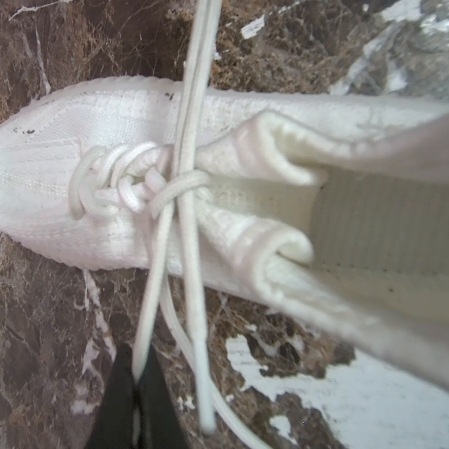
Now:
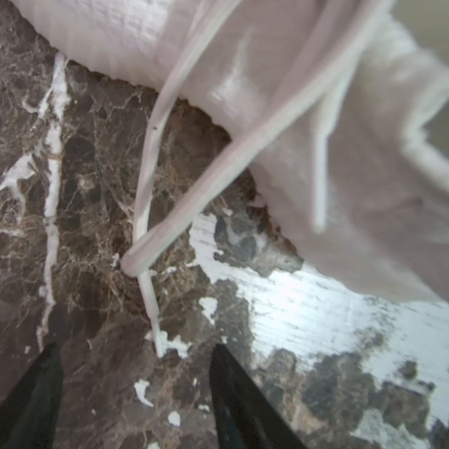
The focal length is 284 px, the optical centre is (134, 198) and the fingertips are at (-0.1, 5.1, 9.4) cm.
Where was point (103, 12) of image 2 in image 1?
[91, 255]
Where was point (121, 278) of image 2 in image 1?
[192, 418]
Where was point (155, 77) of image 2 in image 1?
[136, 263]
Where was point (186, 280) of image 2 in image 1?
[247, 405]
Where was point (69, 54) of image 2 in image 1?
[87, 268]
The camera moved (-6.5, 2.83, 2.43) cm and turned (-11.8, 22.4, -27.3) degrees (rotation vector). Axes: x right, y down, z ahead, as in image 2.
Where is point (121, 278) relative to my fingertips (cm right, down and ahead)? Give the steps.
Match in image 1: (192, 418)
Lens distortion: small
With the camera's turn undone = (192, 418) rotated by (11.8, -22.4, 27.3) degrees = (-5, 324)
Shift in x = -5 - 121 = -126 px
Pixels from centre = -5 - 134 = -139 px
Depth = (focal length * move right - pixels from centre * move ahead) / shift = (284 * (-6.5) - (-139) * 2.43) / (-126) = (-1846 - (-337.77)) / (-126) = -1508.23 / (-126) = 12.0 cm
Right of the camera: about -0.5 cm
Down from the camera: about 3.1 cm
From the fingertips = (right, down, depth) - fingertips = (-0.5, 3.1, 12.0) - (-0.1, 5.1, 9.4) = (-0.4, -2.0, 2.6) cm
Would the fingertips close on that exact spot? no
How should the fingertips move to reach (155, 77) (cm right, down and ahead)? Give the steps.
Match in image 1: (136, 263)
Lens distortion: small
With the camera's turn undone = (136, 263) rotated by (11.8, -22.4, 27.3) degrees = (6, 174)
Shift in x = 6 - 155 = -149 px
Pixels from centre = 6 - 134 = -128 px
Depth = (focal length * move right - pixels from centre * move ahead) / shift = (284 * (-6.5) - (-128) * 2.43) / (-149) = (-1846 - (-311.04)) / (-149) = -1534.96 / (-149) = 10.3 cm
Right of the camera: about 0.8 cm
Down from the camera: about -4.1 cm
From the fingertips = (right, down, depth) - fingertips = (0.8, -4.1, 10.3) - (-0.1, 5.1, 9.4) = (0.9, -9.2, 0.9) cm
Would the fingertips close on that exact spot? no
